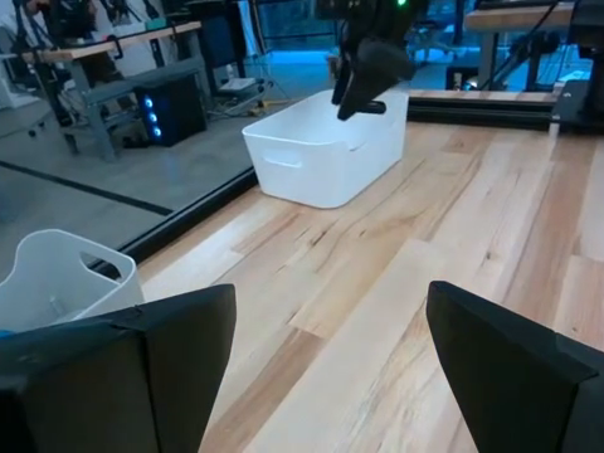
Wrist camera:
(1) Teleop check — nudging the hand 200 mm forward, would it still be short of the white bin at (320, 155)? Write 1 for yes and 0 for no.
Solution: 1
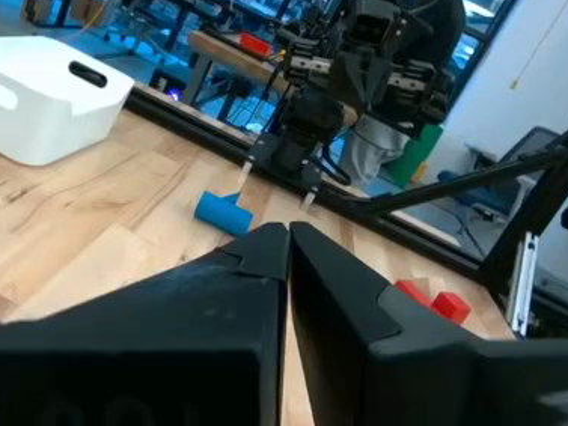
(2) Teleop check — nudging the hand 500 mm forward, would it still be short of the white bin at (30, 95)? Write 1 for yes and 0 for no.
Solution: 0
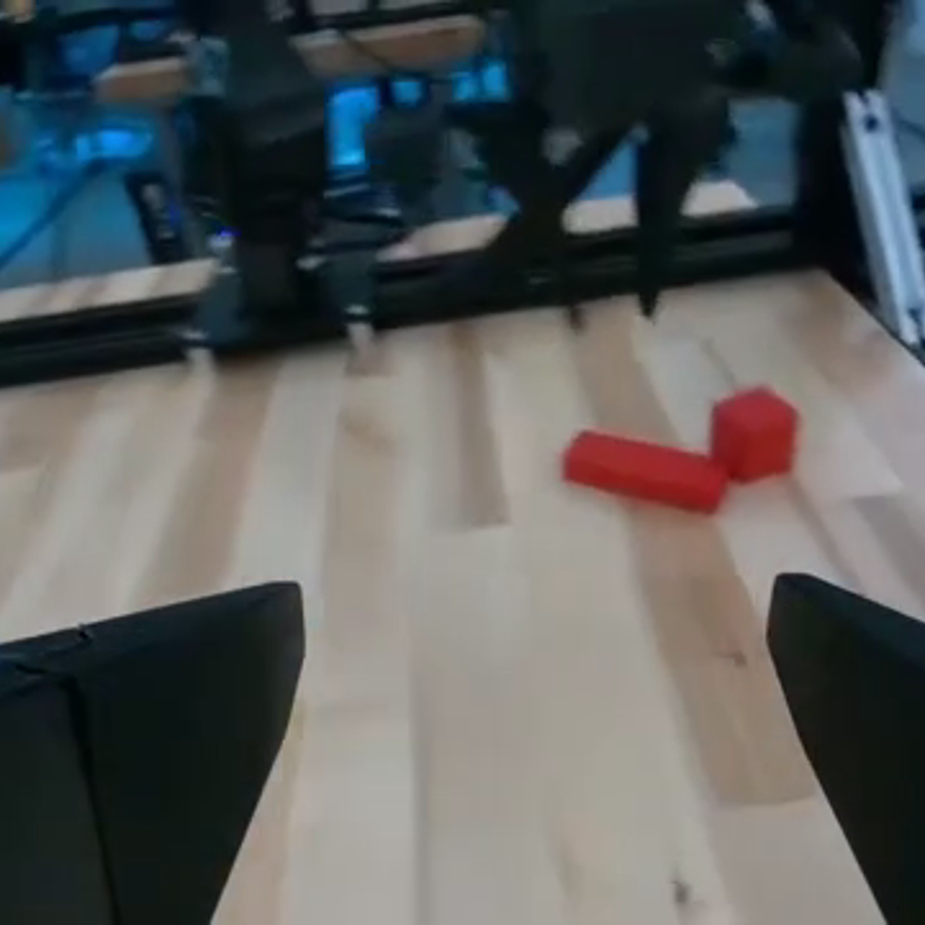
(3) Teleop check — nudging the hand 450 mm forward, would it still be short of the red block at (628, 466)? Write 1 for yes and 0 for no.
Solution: 0
